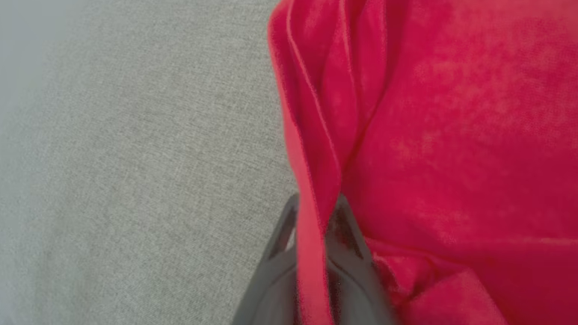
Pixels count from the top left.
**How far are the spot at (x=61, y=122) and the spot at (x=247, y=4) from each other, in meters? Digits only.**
0.199

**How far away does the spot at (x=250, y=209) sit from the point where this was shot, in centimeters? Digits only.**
18.5

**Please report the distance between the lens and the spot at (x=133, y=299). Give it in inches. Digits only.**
8.5

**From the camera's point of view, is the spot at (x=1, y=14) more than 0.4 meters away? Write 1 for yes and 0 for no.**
1

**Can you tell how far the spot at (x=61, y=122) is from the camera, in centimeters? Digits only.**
33.2

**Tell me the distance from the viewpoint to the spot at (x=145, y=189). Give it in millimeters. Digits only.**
236

